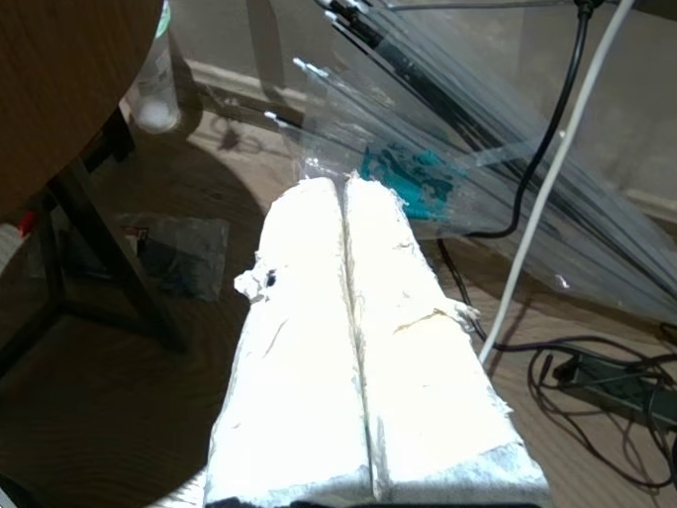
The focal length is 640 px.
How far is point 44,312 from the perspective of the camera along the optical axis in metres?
0.691

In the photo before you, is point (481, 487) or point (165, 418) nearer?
point (481, 487)

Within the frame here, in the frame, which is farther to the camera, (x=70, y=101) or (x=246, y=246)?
(x=246, y=246)

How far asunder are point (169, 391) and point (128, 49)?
1.501 feet

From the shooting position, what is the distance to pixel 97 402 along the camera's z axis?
684 millimetres

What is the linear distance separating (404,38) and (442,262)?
1.005 ft

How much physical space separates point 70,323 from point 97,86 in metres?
0.476

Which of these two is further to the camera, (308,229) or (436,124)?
(436,124)

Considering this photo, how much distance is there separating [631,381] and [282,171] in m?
0.461

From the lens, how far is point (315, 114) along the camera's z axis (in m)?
0.636

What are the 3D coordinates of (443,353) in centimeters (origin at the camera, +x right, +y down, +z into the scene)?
(1.3, 1.2, 8.2)

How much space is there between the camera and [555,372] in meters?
0.704

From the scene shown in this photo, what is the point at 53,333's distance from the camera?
2.320 feet

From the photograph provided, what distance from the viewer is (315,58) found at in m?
0.702

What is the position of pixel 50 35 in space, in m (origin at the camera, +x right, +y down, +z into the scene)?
(-0.122, -0.093, 0.258)

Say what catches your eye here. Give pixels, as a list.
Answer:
- folded clear umbrella [489,176]

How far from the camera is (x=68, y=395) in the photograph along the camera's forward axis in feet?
2.248

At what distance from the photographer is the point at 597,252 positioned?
2.104ft
